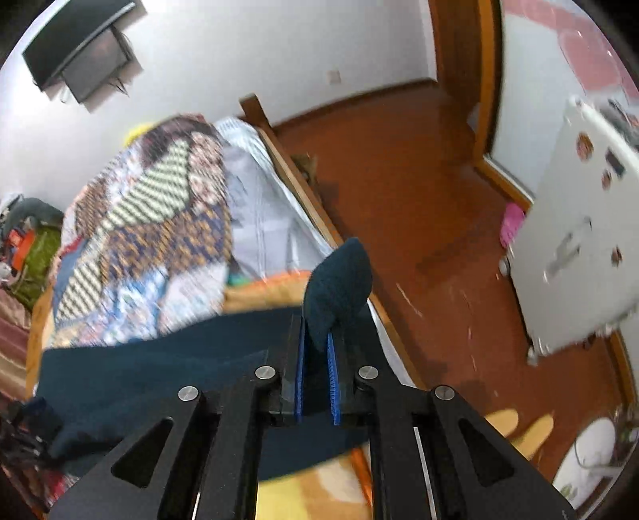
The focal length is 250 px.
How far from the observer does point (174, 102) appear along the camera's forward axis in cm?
103.8

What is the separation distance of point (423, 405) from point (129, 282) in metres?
0.46

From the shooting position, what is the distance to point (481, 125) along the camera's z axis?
71.6 cm

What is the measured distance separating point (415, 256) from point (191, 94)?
1.47m

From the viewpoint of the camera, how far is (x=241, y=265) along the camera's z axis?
32.7 cm

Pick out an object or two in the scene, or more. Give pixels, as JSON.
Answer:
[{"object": "white cabinet", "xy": [575, 240]}]

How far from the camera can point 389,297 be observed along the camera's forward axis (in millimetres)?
784

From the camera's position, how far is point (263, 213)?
14.80 inches

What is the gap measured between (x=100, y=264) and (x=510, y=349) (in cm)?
111.8

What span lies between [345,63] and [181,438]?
1855 mm

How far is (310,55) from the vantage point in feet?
3.69

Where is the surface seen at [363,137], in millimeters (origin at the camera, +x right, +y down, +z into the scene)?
(293, -733, 1262)

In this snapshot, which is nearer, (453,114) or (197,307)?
(197,307)

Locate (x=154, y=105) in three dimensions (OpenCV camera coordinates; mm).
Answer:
(-920, -935, 987)

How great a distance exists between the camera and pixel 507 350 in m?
0.58

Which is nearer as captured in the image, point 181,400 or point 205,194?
point 181,400

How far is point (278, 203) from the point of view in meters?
0.39

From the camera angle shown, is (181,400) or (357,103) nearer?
(181,400)
